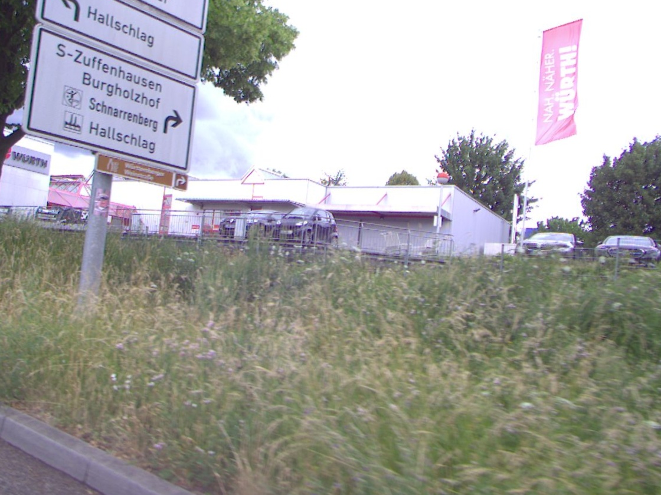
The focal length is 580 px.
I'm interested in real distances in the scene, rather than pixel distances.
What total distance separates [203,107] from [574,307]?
15.3 feet

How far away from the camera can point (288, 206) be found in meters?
44.7

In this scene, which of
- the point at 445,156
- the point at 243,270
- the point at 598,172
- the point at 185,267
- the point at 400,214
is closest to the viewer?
the point at 243,270

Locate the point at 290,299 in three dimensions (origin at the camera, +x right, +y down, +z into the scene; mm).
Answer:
(-531, 650, 7581)

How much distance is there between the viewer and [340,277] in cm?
750

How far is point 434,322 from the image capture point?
6.30 m

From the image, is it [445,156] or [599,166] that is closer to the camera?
[599,166]

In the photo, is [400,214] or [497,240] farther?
[497,240]

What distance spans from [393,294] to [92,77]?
439 cm

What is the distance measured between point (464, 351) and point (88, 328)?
3.60 meters

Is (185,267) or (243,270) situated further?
(185,267)

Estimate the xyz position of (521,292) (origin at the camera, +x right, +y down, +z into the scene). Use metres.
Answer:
(2.33, 0.54, 7.25)

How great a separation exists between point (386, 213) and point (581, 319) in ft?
121

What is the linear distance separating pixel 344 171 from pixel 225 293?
63.6 metres

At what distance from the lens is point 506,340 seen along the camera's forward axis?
6253mm

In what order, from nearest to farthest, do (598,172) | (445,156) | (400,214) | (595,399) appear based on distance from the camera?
(595,399)
(400,214)
(598,172)
(445,156)

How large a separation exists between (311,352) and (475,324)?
1748 millimetres

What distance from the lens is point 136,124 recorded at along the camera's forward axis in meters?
6.61

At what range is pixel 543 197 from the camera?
58302mm

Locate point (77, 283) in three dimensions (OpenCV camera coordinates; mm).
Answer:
(-3528, 484, 7928)

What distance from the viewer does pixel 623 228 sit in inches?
1973

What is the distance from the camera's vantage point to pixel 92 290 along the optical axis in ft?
15.3

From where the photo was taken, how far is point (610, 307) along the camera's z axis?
5725 millimetres
